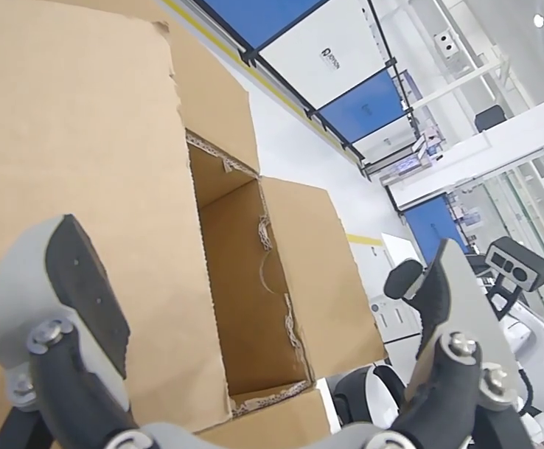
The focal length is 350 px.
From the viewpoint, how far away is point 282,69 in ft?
10.868

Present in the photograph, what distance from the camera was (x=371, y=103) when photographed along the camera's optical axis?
13.889 ft

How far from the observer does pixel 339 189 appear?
13.033ft

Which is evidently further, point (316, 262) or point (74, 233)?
point (316, 262)

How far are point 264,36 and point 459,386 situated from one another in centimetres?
322.6

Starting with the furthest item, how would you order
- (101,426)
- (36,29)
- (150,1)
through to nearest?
(150,1) > (36,29) > (101,426)

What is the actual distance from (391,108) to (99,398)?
487.4cm

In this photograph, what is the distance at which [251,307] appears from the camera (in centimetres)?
37.3

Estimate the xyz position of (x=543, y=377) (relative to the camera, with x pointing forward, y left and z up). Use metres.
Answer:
(0.483, -0.380, -0.216)

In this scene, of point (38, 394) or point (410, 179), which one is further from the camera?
point (410, 179)

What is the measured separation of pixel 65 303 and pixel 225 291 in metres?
0.319

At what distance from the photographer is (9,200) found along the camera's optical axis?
14.6cm

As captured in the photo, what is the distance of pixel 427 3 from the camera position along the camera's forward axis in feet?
18.175

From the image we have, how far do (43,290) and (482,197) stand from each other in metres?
7.759

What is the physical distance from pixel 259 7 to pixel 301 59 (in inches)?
29.59

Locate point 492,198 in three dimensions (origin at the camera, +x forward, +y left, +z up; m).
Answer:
(6.696, -4.180, 0.488)

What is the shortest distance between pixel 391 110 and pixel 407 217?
8.240ft

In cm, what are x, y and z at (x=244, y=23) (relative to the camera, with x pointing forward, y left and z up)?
(268.9, 21.3, 156.0)

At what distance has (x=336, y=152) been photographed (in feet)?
14.924

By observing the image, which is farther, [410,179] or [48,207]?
[410,179]

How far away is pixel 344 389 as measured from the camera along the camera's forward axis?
70.02 inches

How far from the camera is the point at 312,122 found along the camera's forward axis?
413.7 centimetres

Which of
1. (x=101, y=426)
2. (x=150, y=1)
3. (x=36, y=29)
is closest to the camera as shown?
(x=101, y=426)
